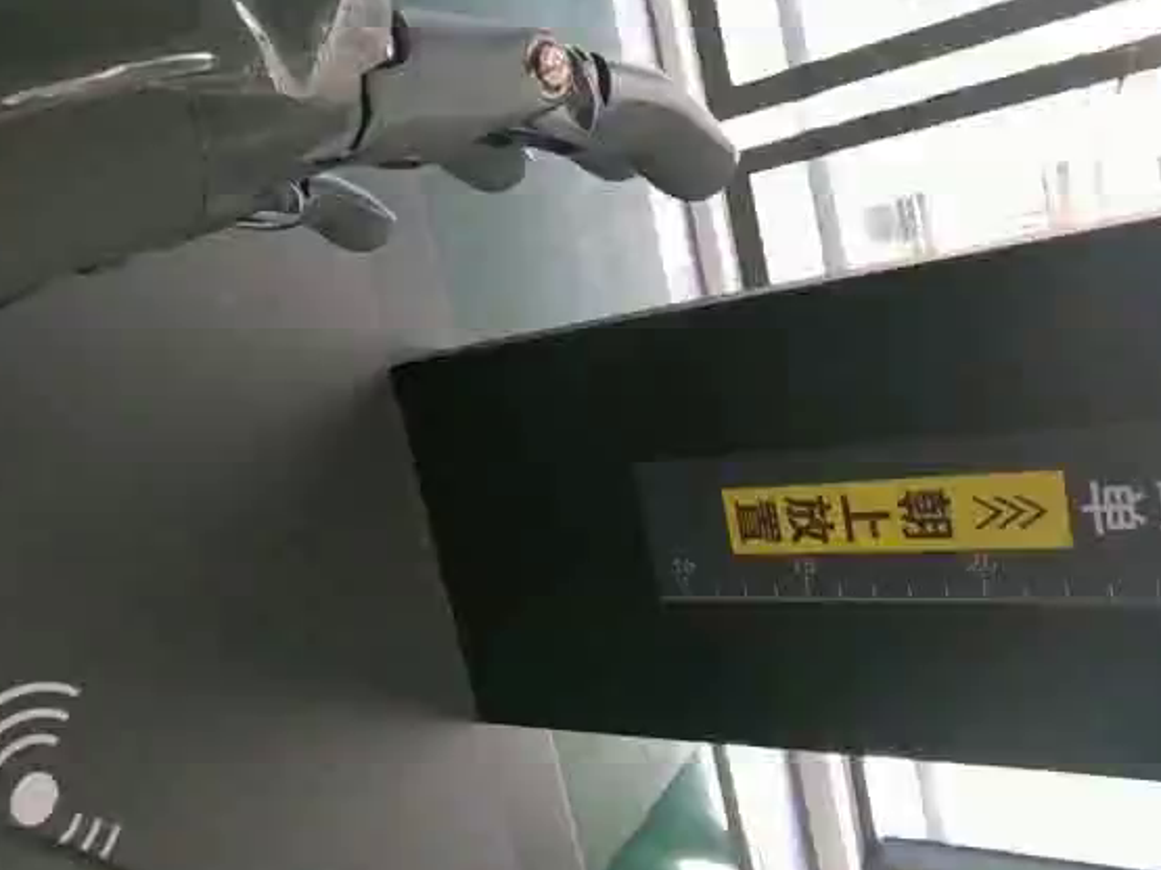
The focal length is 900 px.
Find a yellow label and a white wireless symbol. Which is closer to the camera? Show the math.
Yellow label: pixel (994, 511), depth ~ 19.1 cm
White wireless symbol: pixel (13, 720), depth ~ 16.4 cm
Compare the depths: 16.4 < 19.1
Closer: white wireless symbol
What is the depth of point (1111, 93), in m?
0.931
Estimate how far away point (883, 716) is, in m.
0.211
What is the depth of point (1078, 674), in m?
0.188
